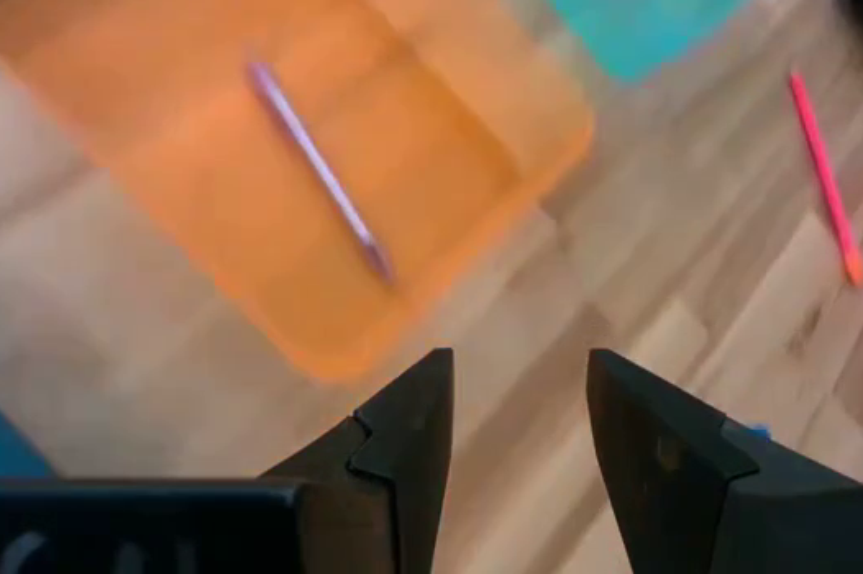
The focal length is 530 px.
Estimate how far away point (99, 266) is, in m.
0.246
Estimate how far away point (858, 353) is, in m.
0.398
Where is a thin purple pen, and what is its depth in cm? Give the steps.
Location: (268, 87)
Edges: (252, 61), (391, 283)
Size in the image = √((391 - 252)² + (283 - 61)²) = 262 px
Real size ≈ 14.2 cm
Distance = focal length × real size / size in the image = 530 × 14.2 / 262 = 28.7 cm
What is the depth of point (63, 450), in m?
0.229
